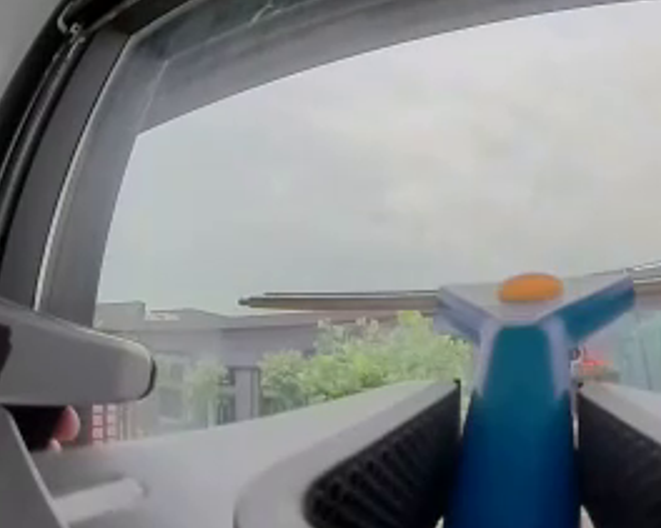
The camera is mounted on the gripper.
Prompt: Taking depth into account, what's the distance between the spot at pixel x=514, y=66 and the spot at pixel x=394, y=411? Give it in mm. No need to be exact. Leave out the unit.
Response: 253

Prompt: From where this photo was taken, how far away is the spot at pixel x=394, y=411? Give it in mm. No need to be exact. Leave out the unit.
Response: 87

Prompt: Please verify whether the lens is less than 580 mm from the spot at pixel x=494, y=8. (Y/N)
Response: Y

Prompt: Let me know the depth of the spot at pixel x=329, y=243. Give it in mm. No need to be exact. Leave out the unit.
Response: 288

